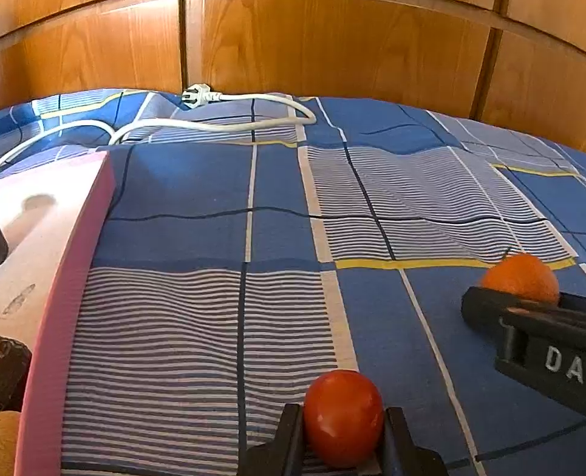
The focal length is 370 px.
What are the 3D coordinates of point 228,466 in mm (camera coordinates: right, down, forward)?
(-22, 67, 96)

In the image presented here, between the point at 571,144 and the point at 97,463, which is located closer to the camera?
the point at 97,463

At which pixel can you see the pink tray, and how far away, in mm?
(57, 334), 114 mm

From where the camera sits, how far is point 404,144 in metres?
0.317

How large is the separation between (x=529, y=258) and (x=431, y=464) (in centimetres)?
11.3

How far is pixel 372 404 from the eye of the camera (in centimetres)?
9.9

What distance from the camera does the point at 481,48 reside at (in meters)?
0.409

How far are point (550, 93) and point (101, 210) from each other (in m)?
0.582

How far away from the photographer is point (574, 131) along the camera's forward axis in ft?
1.553

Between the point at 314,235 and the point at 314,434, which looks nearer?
the point at 314,434

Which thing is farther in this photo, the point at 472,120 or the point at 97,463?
the point at 472,120

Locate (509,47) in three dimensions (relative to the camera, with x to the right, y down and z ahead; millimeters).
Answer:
(276, -282, 403)

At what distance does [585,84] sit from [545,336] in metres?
0.600

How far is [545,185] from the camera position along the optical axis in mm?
299

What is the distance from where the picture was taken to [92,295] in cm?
15.7

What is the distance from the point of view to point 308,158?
0.922 ft

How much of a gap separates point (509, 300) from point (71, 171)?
266mm

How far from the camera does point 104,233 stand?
201 mm
